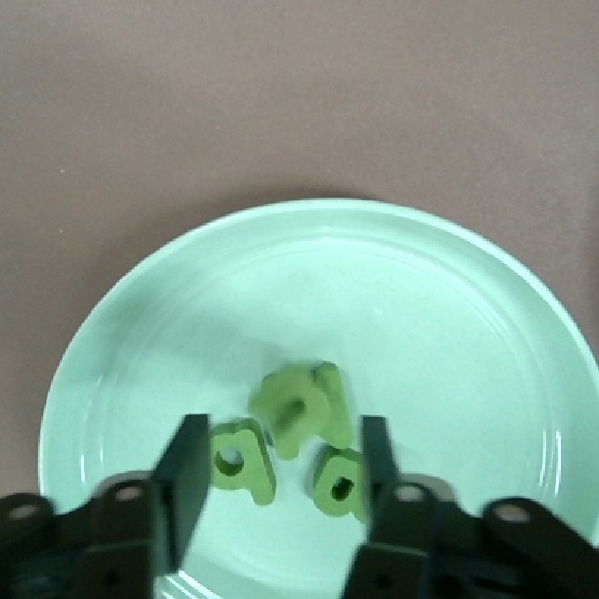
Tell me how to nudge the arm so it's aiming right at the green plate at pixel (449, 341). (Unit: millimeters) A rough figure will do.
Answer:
In the wrist camera view, aligning the jaws with the green plate takes a move of 58 millimetres to the right and 27 millimetres up.
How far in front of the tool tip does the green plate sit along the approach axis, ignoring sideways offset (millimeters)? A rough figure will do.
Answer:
Measured along the approach axis, the fingertips are short of the green plate by 44 millimetres.
